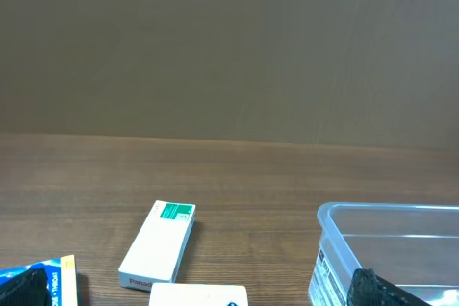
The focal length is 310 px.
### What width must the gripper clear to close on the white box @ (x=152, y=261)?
0.053 m

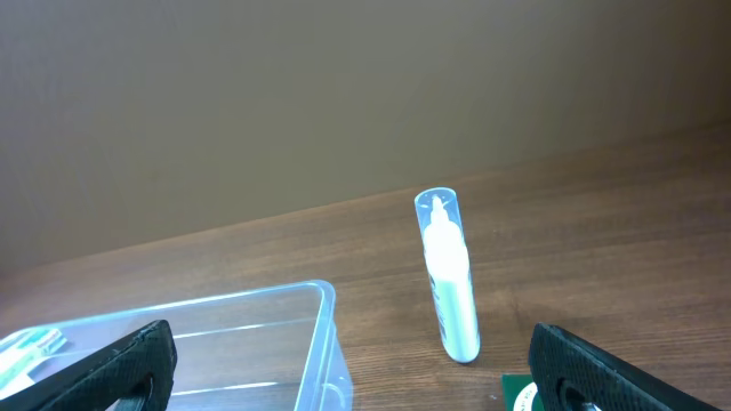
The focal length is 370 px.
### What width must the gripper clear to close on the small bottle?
0.028 m

